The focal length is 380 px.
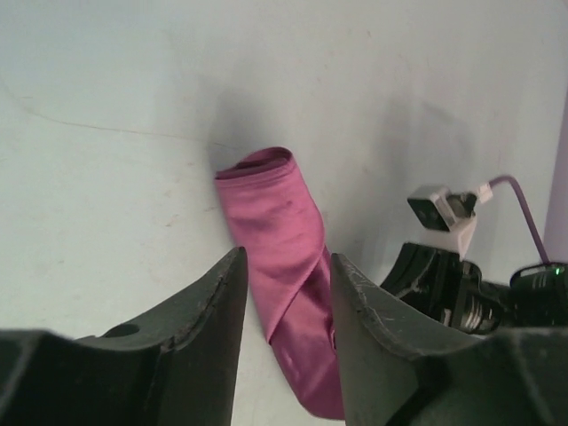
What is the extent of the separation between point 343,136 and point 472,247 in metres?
0.32

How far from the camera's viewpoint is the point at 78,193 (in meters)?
0.24

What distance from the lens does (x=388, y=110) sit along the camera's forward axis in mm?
413

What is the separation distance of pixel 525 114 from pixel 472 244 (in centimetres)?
25.3

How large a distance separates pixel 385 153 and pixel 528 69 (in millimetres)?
388

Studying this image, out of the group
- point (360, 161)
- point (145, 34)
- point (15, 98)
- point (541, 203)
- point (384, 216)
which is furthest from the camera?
point (541, 203)

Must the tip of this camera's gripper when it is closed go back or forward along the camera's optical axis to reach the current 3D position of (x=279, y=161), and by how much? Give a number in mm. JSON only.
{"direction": "forward", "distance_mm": 120}

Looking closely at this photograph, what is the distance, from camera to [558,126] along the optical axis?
2.385 feet

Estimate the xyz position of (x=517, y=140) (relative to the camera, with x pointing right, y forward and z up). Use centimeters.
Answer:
(38.8, 62.1, 12.0)

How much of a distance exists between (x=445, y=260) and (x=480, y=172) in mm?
277

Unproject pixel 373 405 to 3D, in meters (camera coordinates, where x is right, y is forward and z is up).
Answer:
(0.017, 0.071, -0.036)

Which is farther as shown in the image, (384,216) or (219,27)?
(384,216)

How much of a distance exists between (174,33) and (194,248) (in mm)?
155

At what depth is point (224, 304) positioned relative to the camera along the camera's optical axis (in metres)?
0.10

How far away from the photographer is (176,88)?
269 mm

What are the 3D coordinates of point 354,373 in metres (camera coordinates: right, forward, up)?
(0.017, 0.090, -0.038)

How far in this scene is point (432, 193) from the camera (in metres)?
0.35

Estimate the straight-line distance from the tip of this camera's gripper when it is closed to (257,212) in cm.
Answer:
13.1

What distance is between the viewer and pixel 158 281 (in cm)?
27.8

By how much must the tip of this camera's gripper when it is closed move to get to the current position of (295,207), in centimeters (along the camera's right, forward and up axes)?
(0.7, 12.8, 2.3)

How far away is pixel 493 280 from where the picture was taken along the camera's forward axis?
62.7 centimetres

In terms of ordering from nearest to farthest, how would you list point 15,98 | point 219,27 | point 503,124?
point 15,98, point 219,27, point 503,124

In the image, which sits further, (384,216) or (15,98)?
(384,216)

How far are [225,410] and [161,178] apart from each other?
196 millimetres

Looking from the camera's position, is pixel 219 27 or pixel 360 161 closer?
pixel 219 27

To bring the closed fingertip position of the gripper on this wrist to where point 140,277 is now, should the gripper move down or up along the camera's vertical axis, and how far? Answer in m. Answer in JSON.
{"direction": "down", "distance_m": 0.027}

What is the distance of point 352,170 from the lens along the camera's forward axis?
1.274 ft
